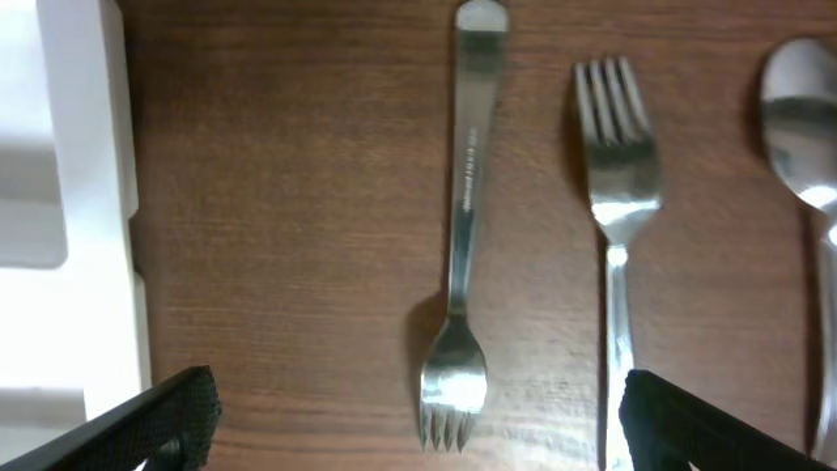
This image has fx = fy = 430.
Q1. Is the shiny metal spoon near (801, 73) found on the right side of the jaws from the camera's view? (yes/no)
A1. yes

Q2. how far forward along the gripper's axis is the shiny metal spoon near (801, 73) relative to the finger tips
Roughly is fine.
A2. 100 mm

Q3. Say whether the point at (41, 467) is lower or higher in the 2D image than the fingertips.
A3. lower

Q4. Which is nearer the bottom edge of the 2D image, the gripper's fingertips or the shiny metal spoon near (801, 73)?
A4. the gripper's fingertips

